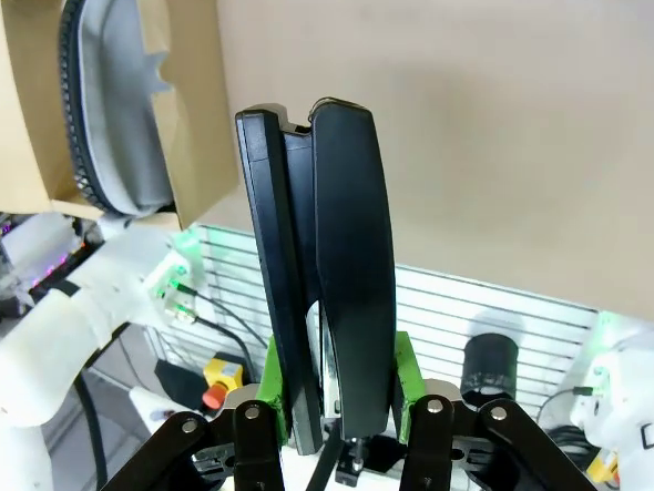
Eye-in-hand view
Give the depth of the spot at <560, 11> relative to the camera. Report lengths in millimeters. That's 196 mm.
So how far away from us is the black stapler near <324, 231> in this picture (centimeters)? It's roughly 10.3 cm from the lens.
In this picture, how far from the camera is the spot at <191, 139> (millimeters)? About 275 mm.
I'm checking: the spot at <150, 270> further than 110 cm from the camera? no
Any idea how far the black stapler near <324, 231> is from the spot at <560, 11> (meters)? The distance is about 0.227 m.
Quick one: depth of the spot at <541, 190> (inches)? 10.4 in.
